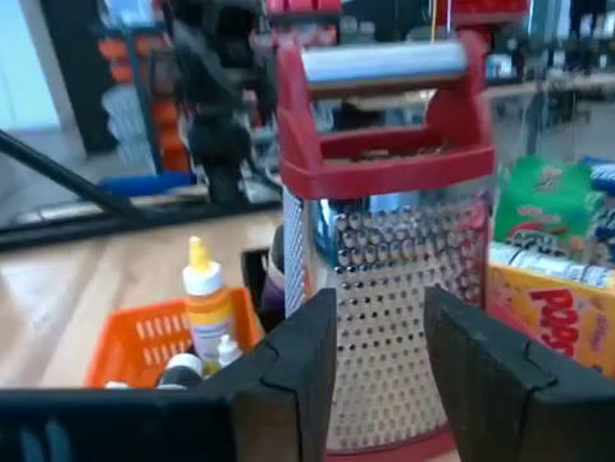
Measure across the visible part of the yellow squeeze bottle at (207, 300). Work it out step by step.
Real span ≈ 9.3 cm
Edge pixels: (197, 237), (217, 356)
Span in pixels = √((217 - 197)² + (356 - 237)²) = 121 px
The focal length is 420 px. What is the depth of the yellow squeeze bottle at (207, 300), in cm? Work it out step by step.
Depth = focal length · real span / span in pixels = 420 · 9.3 / 121 = 32.3 cm
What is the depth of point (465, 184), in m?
0.216
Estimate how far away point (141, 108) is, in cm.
235.8
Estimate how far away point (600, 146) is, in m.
3.754
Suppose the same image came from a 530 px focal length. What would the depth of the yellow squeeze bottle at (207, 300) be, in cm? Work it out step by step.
Depth = focal length · real span / span in pixels = 530 · 9.3 / 121 = 40.7 cm
